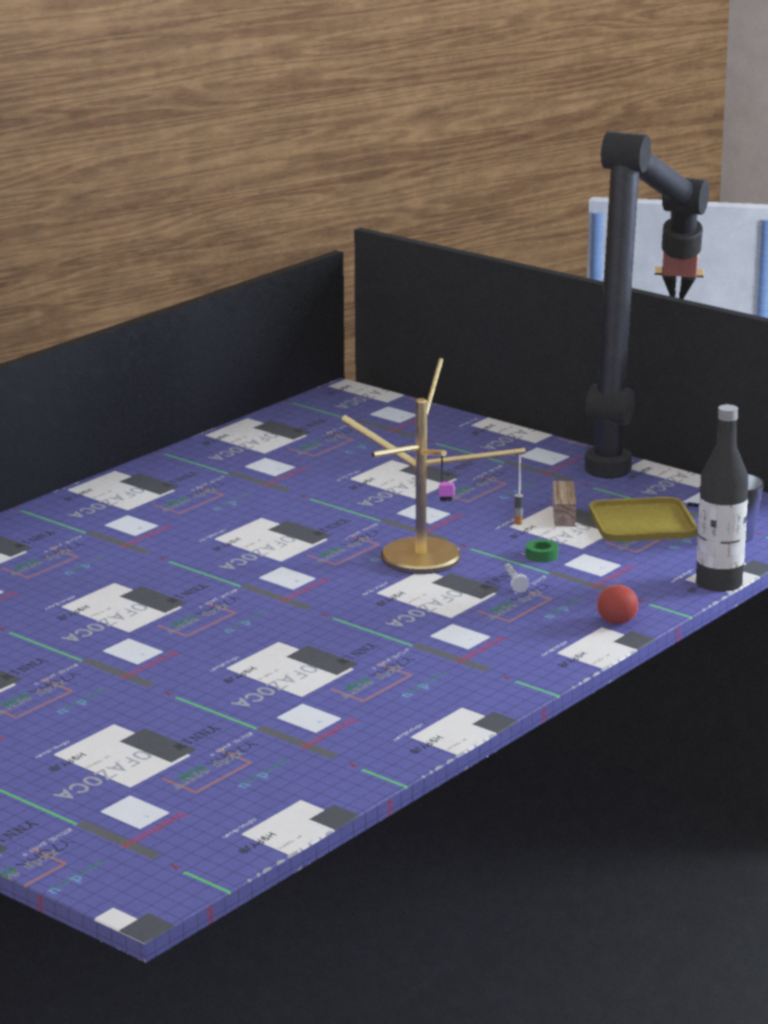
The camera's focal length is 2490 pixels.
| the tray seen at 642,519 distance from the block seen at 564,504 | 14 cm. |
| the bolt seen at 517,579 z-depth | 400 cm. |
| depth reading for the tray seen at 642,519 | 428 cm. |
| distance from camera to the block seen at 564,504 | 424 cm. |
